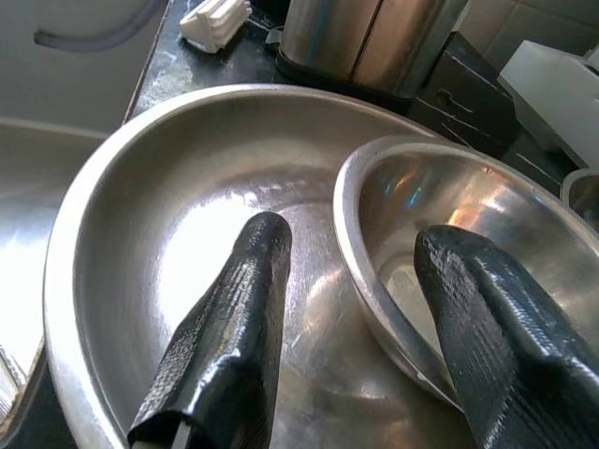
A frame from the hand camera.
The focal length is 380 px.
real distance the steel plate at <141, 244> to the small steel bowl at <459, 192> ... 0.133 m
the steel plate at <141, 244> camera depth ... 0.124 m
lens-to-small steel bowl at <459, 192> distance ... 0.168 m
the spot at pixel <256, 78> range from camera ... 0.258 m
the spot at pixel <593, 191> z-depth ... 0.222 m
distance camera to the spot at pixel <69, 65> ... 0.430 m
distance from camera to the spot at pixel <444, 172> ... 0.164 m
